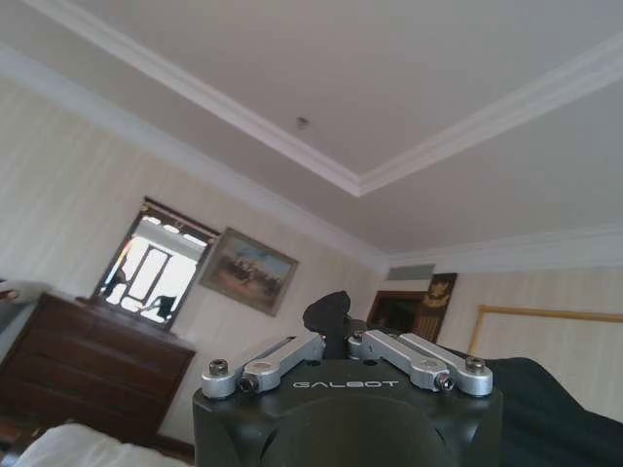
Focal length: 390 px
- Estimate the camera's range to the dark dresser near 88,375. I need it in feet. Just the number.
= 8.8
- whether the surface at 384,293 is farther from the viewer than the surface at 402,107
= yes
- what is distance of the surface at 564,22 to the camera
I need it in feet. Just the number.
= 4.4
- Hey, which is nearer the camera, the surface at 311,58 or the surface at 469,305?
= surface at 311,58
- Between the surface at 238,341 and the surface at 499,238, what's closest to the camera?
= surface at 499,238
